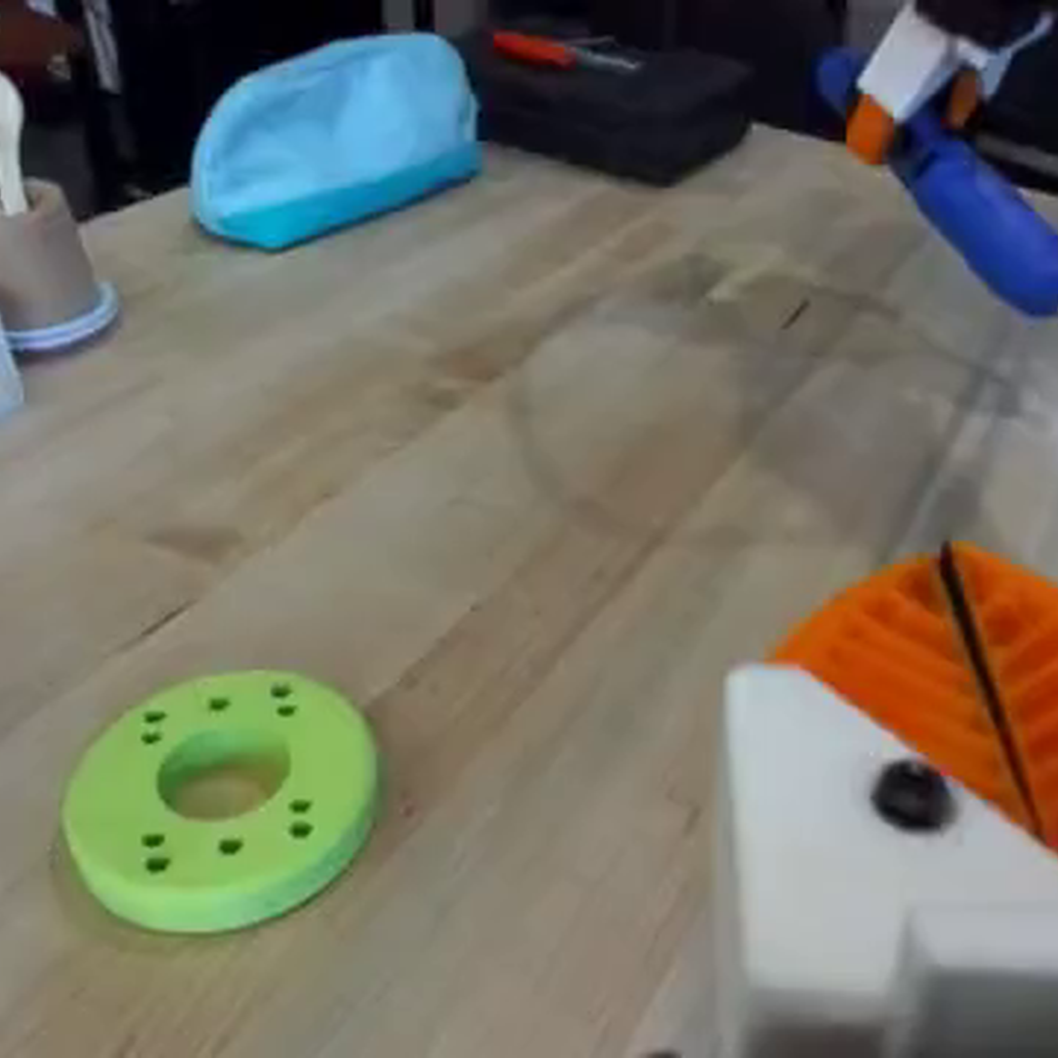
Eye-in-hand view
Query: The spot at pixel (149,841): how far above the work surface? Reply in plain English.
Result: Relative to the work surface, the height of the spot at pixel (149,841) is 1.8 cm.
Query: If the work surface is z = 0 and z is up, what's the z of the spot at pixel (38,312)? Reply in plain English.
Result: The spot at pixel (38,312) is 2.4 cm above the work surface.
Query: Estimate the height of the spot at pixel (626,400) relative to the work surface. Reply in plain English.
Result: The spot at pixel (626,400) is 0.0 cm above the work surface.
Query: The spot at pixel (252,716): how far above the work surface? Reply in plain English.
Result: The spot at pixel (252,716) is 1.9 cm above the work surface.
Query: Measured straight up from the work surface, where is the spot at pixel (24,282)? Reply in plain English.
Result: Relative to the work surface, the height of the spot at pixel (24,282) is 3.9 cm.
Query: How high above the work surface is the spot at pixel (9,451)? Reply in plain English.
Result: Relative to the work surface, the height of the spot at pixel (9,451) is 0.0 cm.
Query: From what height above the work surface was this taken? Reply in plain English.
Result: The camera is 28.5 cm above the work surface.
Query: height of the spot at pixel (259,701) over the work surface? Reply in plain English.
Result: Relative to the work surface, the height of the spot at pixel (259,701) is 1.9 cm.
